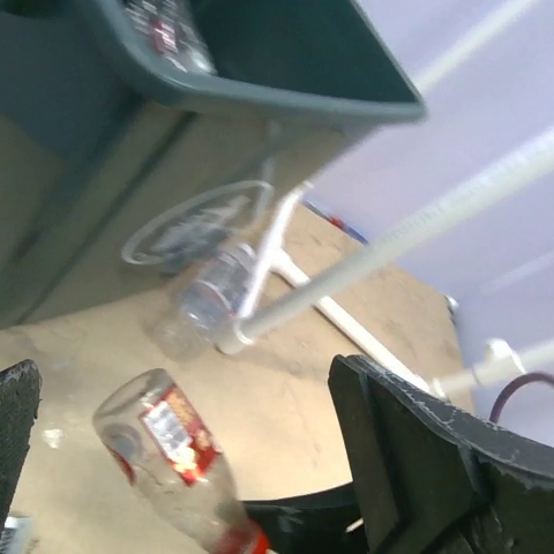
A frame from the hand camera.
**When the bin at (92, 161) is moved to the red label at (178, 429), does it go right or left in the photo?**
right

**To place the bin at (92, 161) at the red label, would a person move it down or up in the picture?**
down

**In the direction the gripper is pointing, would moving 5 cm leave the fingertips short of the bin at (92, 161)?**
yes

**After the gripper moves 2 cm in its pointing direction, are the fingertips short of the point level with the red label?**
yes

